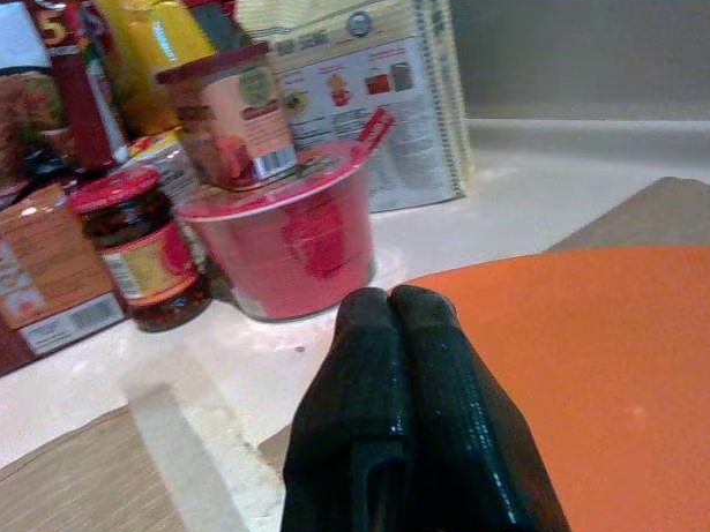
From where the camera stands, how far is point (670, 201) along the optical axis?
310 mm

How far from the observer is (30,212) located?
0.311 meters

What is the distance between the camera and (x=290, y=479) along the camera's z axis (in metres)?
0.062

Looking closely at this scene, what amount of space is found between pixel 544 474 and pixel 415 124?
1.108 ft

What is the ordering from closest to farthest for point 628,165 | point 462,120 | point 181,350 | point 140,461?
point 140,461 < point 181,350 < point 628,165 < point 462,120

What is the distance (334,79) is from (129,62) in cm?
15.5

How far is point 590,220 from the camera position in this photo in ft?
1.040

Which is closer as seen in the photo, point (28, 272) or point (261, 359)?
point (261, 359)

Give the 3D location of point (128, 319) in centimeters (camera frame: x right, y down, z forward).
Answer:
(-17.8, 4.2, 36.6)

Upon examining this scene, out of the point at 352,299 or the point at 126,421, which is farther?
the point at 126,421

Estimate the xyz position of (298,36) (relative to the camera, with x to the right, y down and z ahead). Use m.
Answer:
(-0.042, -0.172, 0.350)

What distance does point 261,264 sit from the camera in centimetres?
28.2

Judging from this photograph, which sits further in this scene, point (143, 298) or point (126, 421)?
point (143, 298)

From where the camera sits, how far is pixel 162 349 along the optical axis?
1.044ft

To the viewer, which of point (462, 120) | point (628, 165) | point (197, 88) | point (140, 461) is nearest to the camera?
point (140, 461)

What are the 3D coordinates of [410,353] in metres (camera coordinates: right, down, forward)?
(0.009, 0.014, 0.072)

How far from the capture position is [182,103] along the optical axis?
29.3cm

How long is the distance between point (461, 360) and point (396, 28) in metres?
0.317

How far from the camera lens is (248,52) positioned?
0.883 feet

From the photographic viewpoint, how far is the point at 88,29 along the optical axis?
328mm

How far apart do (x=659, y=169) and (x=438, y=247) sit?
177 millimetres

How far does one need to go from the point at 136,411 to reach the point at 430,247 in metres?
0.221

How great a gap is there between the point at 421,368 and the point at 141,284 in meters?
0.296
